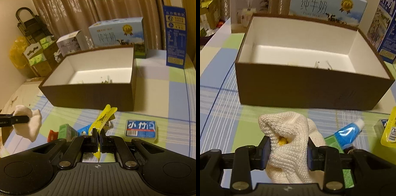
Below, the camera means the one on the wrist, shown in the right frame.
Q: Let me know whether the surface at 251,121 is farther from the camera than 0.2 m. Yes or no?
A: Yes
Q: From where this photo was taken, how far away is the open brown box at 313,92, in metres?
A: 0.325 m from the camera.
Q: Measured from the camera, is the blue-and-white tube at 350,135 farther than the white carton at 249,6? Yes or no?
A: No
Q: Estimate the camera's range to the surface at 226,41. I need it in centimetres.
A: Depth: 48.4 cm.
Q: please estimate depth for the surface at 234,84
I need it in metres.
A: The surface at 234,84 sits about 0.375 m away.
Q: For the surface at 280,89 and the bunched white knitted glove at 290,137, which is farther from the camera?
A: That's the surface at 280,89.
